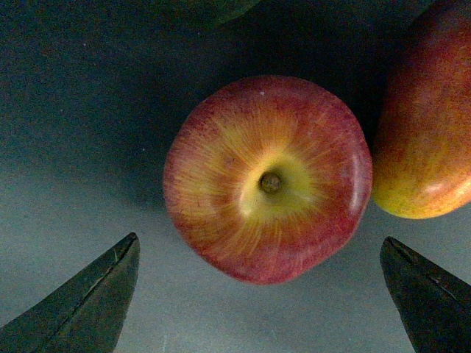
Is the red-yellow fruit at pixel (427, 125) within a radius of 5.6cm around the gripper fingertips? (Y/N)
N
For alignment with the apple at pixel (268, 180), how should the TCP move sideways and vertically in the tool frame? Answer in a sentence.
Shift it 0cm right and 2cm up.
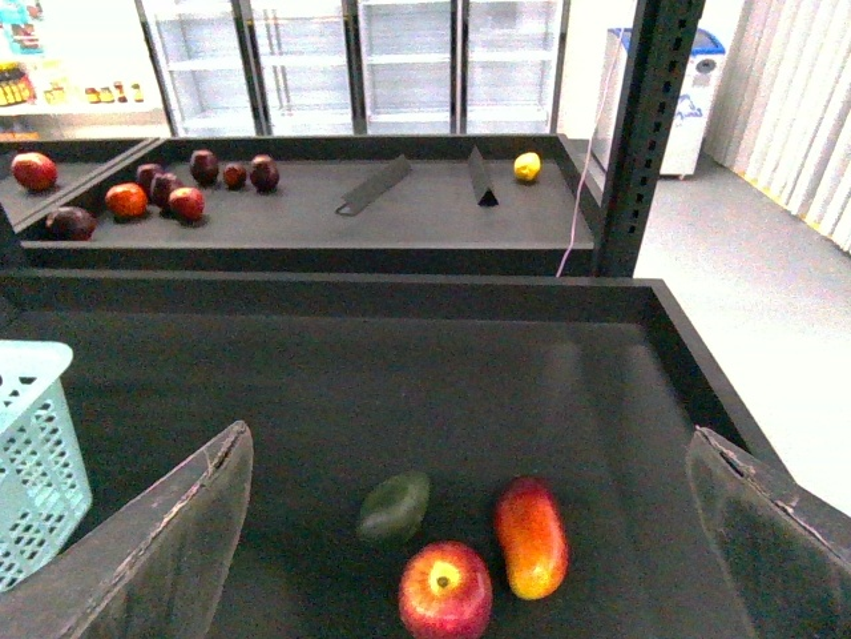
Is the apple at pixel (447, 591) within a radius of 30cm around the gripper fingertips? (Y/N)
N
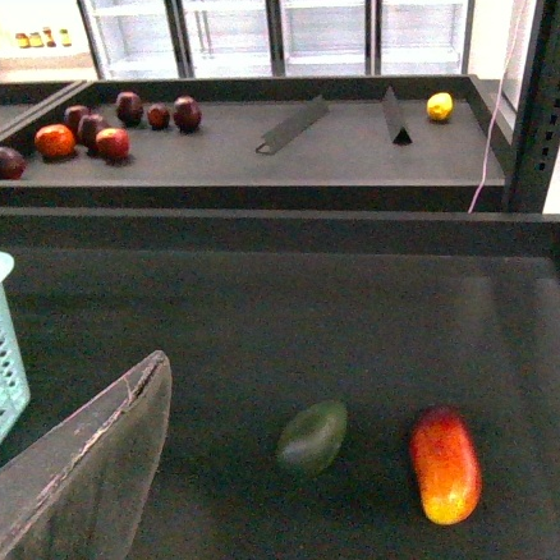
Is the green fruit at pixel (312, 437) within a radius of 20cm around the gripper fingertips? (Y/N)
N
